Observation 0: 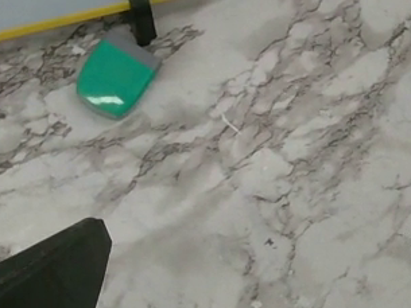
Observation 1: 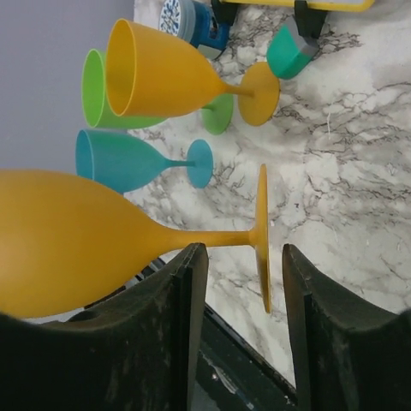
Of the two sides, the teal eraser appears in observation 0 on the left.
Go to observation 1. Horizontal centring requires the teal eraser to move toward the left.
